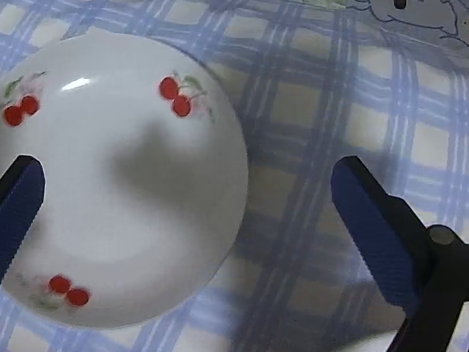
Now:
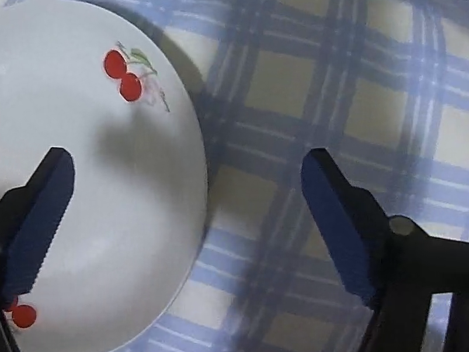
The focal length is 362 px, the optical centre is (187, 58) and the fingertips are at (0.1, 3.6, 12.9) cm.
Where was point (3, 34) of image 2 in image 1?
[71, 59]
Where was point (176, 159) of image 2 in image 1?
[219, 161]
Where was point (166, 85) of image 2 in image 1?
[214, 103]
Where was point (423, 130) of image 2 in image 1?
[401, 139]
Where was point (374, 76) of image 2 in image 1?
[363, 101]
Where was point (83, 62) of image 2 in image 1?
[142, 85]
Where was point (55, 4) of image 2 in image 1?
[121, 37]
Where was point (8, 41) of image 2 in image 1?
[76, 64]
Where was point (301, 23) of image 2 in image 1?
[310, 63]
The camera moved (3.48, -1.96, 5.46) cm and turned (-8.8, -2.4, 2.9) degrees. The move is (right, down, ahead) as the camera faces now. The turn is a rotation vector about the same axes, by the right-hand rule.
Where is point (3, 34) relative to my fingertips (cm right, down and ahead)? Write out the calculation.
In image 1: (71, 59)
Lens distortion: too large to triangulate
Depth by eye ≈ 19.3 cm
Right of the camera ≈ -10.9 cm
Down from the camera ≈ -1.4 cm
Offset = (right, down, depth) - fingertips = (-10.9, -1.4, 19.3) - (0.1, 3.6, 12.9) = (-11.0, -5.0, 6.4) cm
Between the fingers? no
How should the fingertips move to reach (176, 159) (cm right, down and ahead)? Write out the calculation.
In image 1: (219, 161)
Lens distortion: small
With the camera's turn undone = (219, 161) rotated by (8.8, 2.4, -2.9) degrees = (237, 101)
Shift in x = 237 - 176 = 61 px
Pixels from centre = 237 - 187 = 50 px
Depth = (focal length × move right - pixels from centre × move ahead) / shift = (362 × 3.48 - 50 × 5.46) / 61 = (1259.76 - 273) / 61 = 986.76 / 61 = 16.2 cm
Right of the camera ≈ -0.5 cm
Down from the camera ≈ 4.7 cm
Offset = (right, down, depth) - fingertips = (-0.5, 4.7, 16.2) - (0.1, 3.6, 12.9) = (-0.6, 1.1, 3.3) cm
Between the fingers? no
